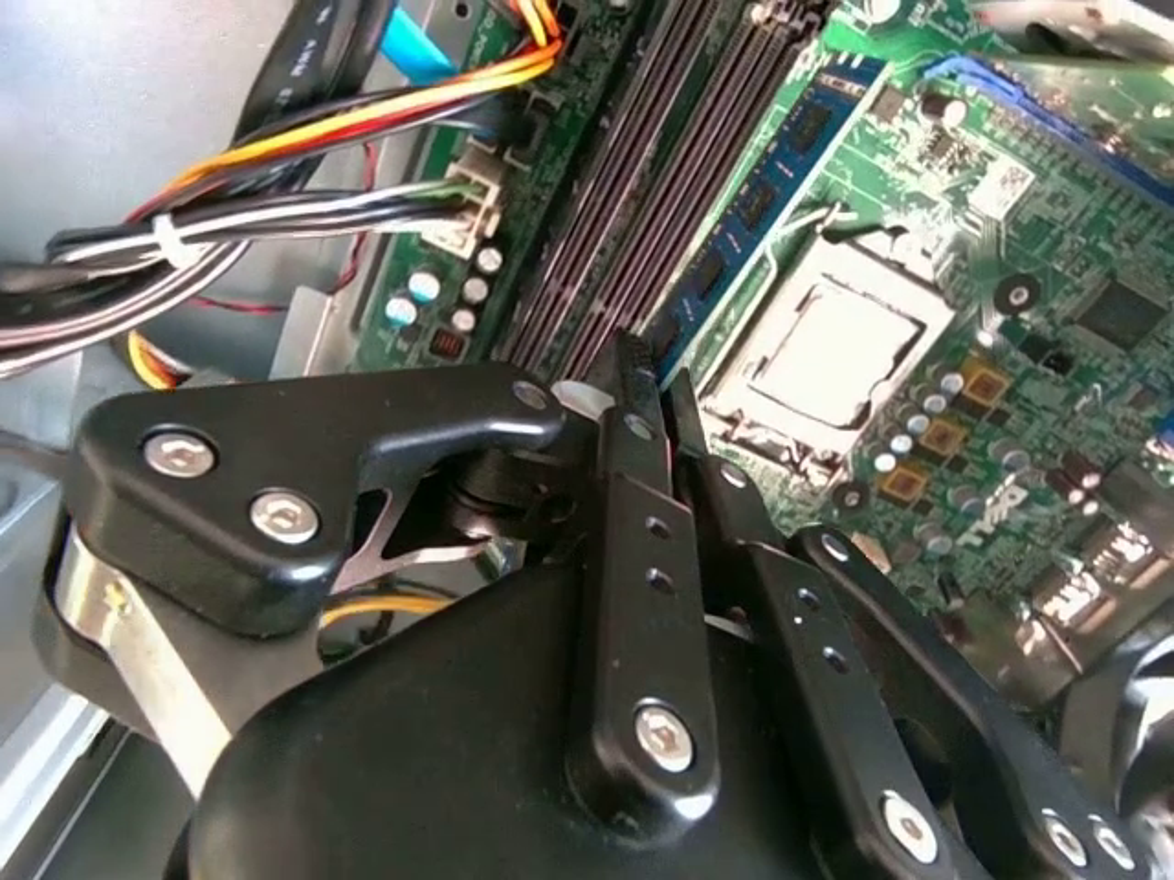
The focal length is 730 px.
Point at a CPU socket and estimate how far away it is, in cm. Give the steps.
Location: (850, 321)
Edges: (770, 431), (893, 264)
Size in the image = sqrt((893 - 770)**2 + (431 - 264)**2) = 207 px
Physical size ~ 5.5 cm
Depth = focal length * physical size / size in the image = 730 * 5.5 / 207 = 19.4 cm
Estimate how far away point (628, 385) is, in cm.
14.5
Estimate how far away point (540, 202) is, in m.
0.179
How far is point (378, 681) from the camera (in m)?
0.067
